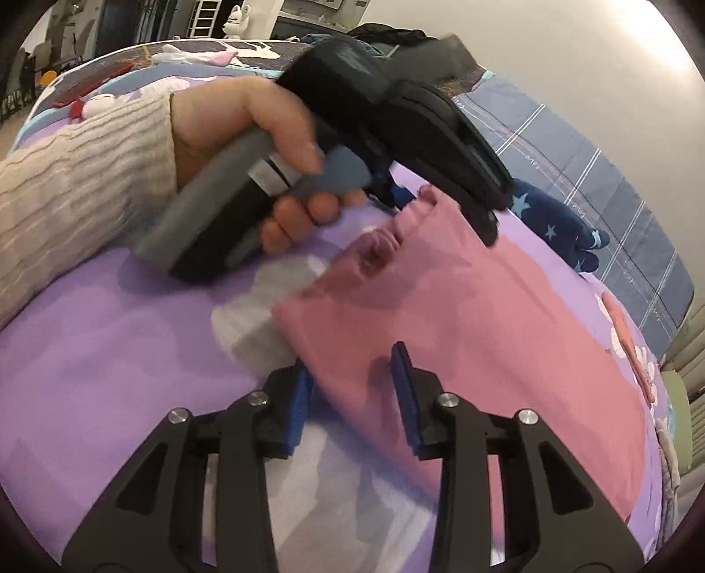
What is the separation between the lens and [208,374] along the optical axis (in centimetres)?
8.7

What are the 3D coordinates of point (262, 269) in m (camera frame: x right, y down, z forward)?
(-0.044, -0.005, 0.129)

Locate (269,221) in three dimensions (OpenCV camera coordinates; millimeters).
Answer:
(-35, -25, 109)

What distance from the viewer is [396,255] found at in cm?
15.9

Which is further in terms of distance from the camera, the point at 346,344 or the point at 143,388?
the point at 346,344

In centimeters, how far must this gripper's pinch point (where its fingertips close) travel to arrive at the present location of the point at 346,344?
1.6

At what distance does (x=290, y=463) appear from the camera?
0.079 metres

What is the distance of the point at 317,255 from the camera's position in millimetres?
149

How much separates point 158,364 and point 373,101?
12.4 centimetres

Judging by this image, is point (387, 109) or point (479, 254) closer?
point (387, 109)

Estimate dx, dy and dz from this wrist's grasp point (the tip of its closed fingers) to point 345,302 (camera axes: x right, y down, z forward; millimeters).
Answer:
(-4, -26, 2)

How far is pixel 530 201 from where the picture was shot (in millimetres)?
403

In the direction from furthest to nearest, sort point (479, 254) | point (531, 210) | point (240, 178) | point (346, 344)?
point (531, 210)
point (479, 254)
point (346, 344)
point (240, 178)

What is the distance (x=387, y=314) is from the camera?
5.34 inches

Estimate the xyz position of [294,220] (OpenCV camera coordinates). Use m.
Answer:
(-0.024, -0.025, 0.110)

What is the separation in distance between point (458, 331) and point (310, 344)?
0.283 feet

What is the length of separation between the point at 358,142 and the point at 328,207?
31 millimetres

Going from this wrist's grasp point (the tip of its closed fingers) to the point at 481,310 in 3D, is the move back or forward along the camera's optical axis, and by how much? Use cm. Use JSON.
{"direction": "forward", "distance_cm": 3.2}

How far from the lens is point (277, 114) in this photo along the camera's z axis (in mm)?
88

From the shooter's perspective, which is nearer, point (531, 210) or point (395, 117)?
point (395, 117)

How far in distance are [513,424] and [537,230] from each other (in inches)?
17.18

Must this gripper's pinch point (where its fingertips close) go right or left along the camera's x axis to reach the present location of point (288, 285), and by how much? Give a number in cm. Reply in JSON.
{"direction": "left", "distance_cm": 3.2}

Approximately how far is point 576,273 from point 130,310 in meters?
0.515

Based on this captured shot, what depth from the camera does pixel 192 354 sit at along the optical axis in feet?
0.292

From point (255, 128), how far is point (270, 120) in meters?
0.010

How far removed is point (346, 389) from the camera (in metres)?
0.102

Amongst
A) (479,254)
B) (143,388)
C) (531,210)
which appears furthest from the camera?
(531,210)
